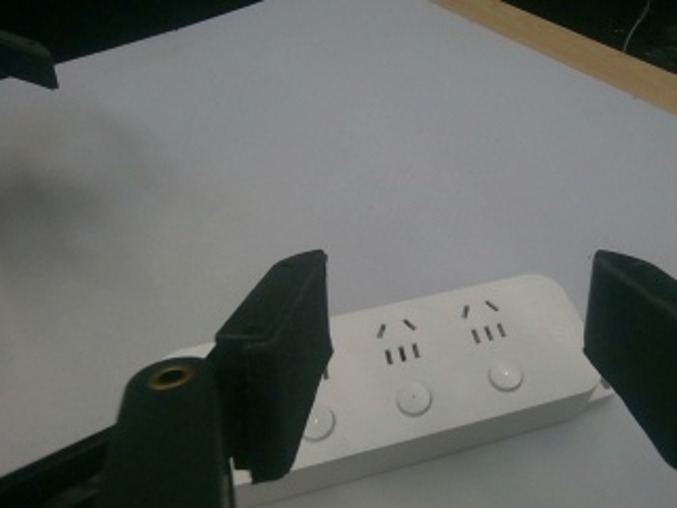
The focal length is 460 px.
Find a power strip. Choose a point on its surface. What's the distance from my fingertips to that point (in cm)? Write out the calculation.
Where the fingertips would meet: at (443, 289), depth ≈ 11.2 cm
Power strip: at (460, 369), depth ≈ 20.5 cm
Ahead = object depth − fingertip depth = 20.5 − 11.2 = 9.3 cm
Right of the fingertips ≈ 1.5 cm
Down from the fingertips ≈ 4.3 cm
Distance = √(ahead² + right² + down²) = √(9.3² + 1.5² + 4.3²) = 10.4 cm
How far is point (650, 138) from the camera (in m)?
0.357
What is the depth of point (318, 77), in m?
0.420
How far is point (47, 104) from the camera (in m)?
0.401
